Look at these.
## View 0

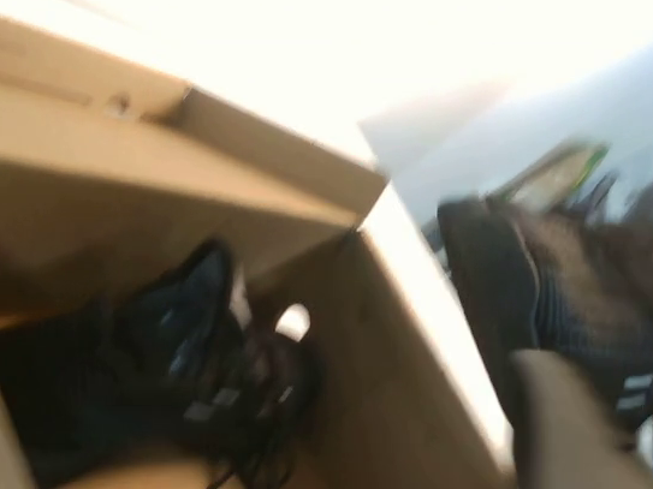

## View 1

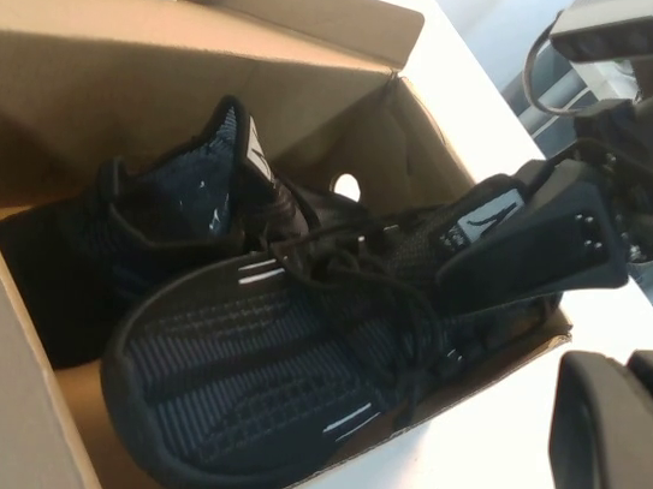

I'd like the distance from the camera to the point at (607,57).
28.2 centimetres
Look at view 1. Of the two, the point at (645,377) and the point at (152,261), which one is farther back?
The point at (152,261)
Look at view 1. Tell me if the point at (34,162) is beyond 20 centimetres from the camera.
Yes
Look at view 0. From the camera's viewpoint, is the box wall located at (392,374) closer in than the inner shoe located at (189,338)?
No
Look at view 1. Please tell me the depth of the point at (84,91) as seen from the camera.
34.6 centimetres
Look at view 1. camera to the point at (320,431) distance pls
28.7 centimetres
